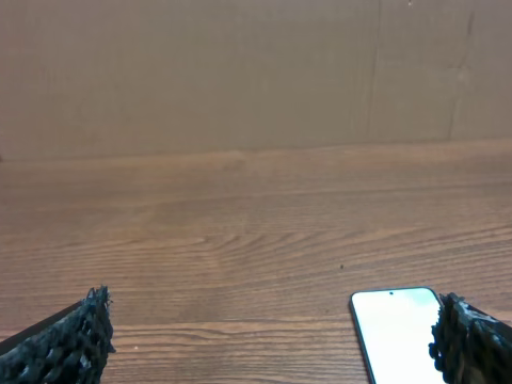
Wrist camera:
The fingertips would draw level with the phone near (396, 313) after a forward move of 14.6 centimeters.
Measured left/right from the fingertips, the phone near (396, 313) sits 10.1 centimeters to the right.
